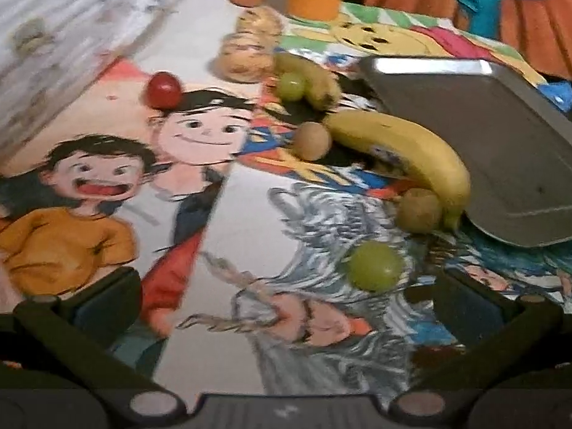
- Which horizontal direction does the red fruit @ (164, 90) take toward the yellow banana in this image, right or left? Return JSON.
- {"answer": "right"}
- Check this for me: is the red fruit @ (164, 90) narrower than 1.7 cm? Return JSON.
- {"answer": false}
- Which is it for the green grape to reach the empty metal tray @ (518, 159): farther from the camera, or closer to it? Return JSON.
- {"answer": "farther"}
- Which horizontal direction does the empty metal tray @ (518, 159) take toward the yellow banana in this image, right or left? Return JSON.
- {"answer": "left"}
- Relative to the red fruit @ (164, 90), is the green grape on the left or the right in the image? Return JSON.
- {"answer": "right"}
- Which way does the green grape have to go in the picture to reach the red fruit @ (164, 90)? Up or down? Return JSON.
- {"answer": "up"}
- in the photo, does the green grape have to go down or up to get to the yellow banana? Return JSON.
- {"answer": "up"}
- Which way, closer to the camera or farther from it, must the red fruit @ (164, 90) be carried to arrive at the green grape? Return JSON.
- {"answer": "closer"}
